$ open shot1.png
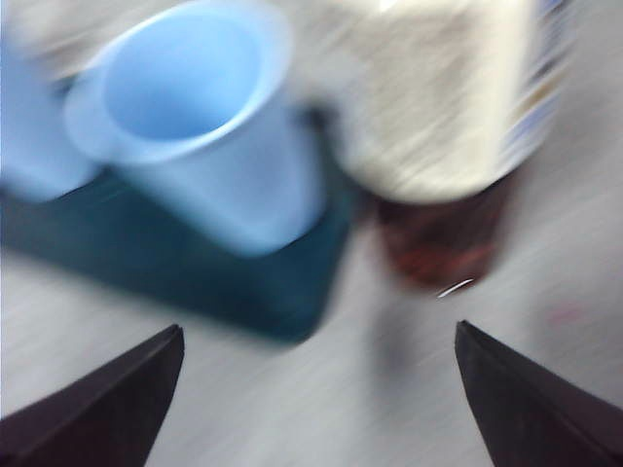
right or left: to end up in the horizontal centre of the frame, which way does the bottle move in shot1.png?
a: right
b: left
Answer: b
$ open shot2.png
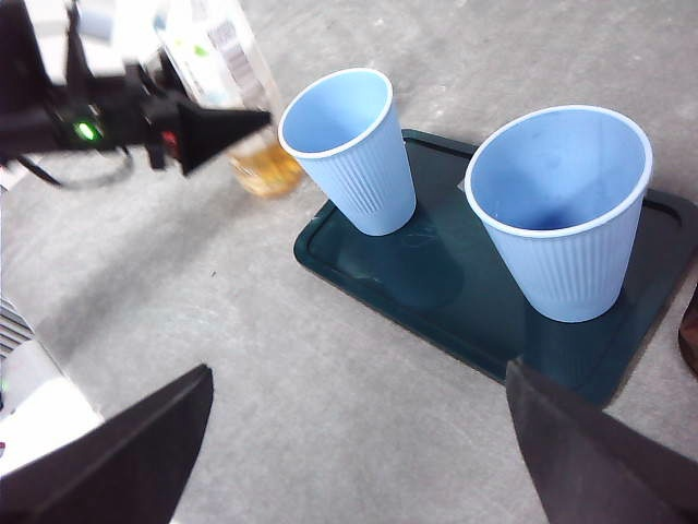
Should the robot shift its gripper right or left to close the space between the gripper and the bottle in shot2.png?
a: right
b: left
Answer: b
